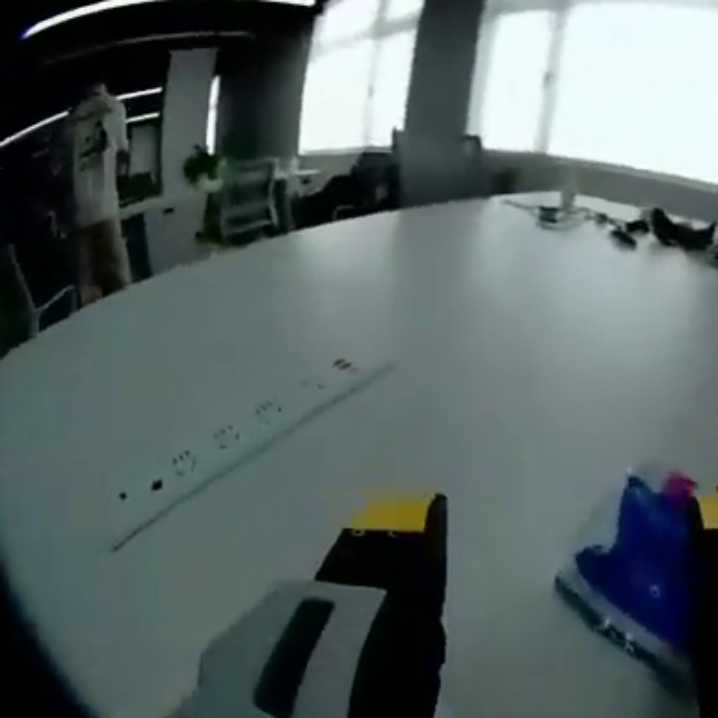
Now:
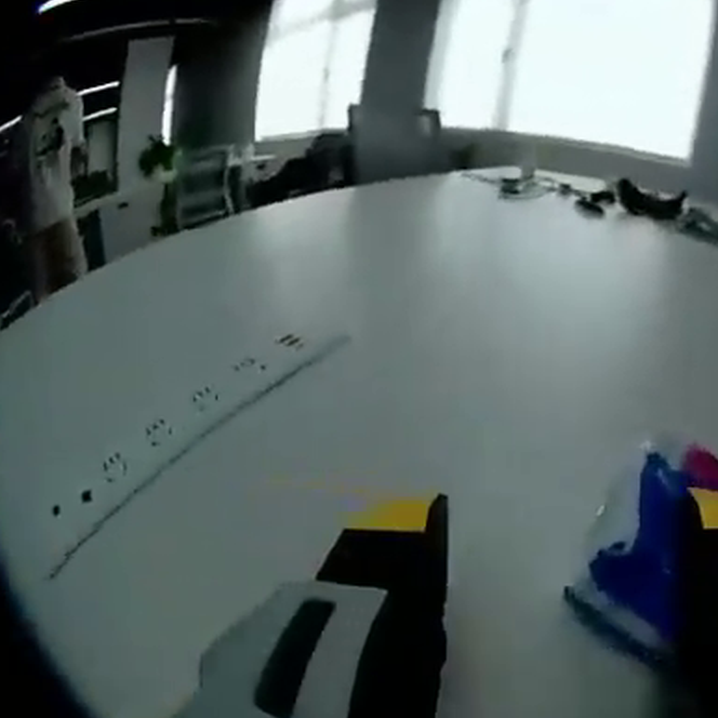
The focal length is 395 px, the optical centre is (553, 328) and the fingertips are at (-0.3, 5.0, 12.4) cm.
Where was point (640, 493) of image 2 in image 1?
[620, 511]
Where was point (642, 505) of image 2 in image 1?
[621, 521]
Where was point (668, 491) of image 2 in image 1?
[647, 510]
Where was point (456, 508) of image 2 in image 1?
[458, 514]
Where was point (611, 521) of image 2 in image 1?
[594, 532]
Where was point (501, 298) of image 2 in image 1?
[532, 331]
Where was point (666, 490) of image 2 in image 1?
[645, 509]
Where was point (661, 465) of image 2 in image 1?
[640, 488]
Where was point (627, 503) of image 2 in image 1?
[609, 518]
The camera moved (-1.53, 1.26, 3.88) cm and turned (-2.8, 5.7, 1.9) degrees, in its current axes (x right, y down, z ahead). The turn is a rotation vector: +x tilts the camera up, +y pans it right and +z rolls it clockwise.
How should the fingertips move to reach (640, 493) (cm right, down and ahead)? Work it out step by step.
Match in image 1: (620, 511)
Lens distortion: large, but it has little effect on this depth
Corrected for the turn = (620, 511) rotated by (2.8, -5.7, -1.9) degrees = (585, 484)
Shift in x = 585 − 640 = -55 px
Pixels from centre = 585 − 553 = 32 px
Depth = (focal length × move right − pixels from centre × move ahead) ÷ shift = (395 × (-1.53) − 32 × 3.88) ÷ (-55) = (-604.35 − 124.16) ÷ (-55) = -728.51 ÷ (-55) = 13.2 cm
Right of the camera ≈ 3.2 cm
Down from the camera ≈ 6.0 cm
Offset = (right, down, depth) − fingertips = (3.2, 6.0, 13.2) − (-0.3, 5.0, 12.4) = (3.5, 1.0, 0.8) cm
Between the fingers? maybe
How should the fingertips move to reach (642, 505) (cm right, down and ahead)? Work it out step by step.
Match in image 1: (621, 521)
Lens distortion: large, but it has little effect on this depth
Corrected for the turn = (621, 521) rotated by (2.8, -5.7, -1.9) degrees = (586, 494)
Shift in x = 586 − 642 = -56 px
Pixels from centre = 586 − 553 = 33 px
Depth = (focal length × move right − pixels from centre × move ahead) ÷ shift = (395 × (-1.53) − 33 × 3.88) ÷ (-56) = (-604.35 − 128.04) ÷ (-56) = -732.39 ÷ (-56) = 13.1 cm
Right of the camera ≈ 3.2 cm
Down from the camera ≈ 6.4 cm
Offset = (right, down, depth) − fingertips = (3.2, 6.4, 13.1) − (-0.3, 5.0, 12.4) = (3.5, 1.4, 0.7) cm
Between the fingers? maybe
